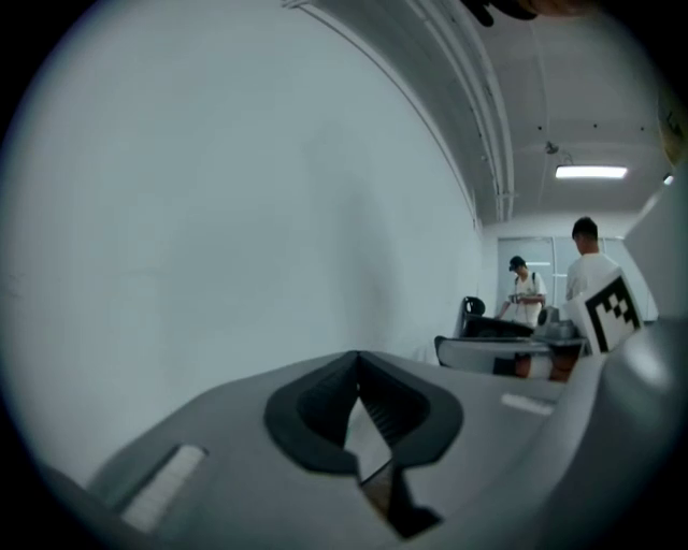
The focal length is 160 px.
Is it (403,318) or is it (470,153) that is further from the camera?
(470,153)

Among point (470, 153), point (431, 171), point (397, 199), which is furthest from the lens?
point (470, 153)

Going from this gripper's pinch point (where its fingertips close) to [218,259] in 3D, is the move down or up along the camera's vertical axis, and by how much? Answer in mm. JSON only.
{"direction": "up", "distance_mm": 75}

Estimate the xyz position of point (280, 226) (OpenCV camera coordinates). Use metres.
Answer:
(-0.134, -0.089, 0.286)

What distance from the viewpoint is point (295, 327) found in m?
0.320

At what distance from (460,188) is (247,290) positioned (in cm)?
183.9

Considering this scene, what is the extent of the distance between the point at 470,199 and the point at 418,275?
191.1 cm

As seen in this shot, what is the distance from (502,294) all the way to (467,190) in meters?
2.101

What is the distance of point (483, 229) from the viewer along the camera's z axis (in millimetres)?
2682

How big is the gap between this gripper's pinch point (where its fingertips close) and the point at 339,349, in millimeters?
331

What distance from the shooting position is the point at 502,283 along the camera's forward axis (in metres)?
2.391

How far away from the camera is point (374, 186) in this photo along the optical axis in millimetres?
456

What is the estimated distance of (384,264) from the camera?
0.500 m

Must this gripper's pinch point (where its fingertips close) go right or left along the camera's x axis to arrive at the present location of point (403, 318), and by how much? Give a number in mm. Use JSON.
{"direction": "right", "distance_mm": 196}

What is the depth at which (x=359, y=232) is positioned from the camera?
16.69 inches

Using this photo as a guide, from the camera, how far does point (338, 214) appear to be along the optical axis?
14.74 inches

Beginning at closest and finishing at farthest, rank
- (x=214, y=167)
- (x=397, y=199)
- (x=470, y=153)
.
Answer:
(x=214, y=167) < (x=397, y=199) < (x=470, y=153)

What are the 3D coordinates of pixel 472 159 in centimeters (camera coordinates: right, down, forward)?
(193.0, -181.3, 191.4)

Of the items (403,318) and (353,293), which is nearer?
(353,293)

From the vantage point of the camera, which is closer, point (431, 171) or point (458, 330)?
point (431, 171)

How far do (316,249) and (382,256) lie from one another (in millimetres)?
225

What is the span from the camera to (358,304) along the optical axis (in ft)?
1.430

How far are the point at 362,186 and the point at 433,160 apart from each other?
0.763m

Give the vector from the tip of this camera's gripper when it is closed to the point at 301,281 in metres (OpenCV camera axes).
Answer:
(-0.110, -0.035, 0.215)

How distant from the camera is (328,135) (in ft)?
1.098

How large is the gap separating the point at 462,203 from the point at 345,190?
1.537 meters

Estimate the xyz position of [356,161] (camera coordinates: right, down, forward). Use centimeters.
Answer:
(1.4, -31.2, 40.2)
